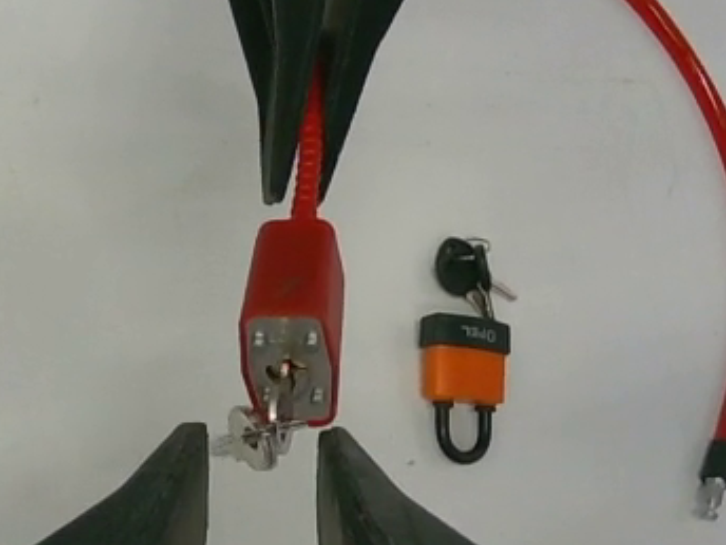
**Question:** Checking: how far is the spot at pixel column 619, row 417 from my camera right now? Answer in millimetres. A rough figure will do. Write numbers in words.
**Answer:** Four hundred seventy-eight millimetres.

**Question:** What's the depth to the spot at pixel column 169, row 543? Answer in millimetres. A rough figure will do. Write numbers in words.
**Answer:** Ninety-two millimetres.

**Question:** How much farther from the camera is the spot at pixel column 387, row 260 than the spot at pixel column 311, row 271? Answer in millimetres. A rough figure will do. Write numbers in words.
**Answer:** Two hundred sixty-nine millimetres.

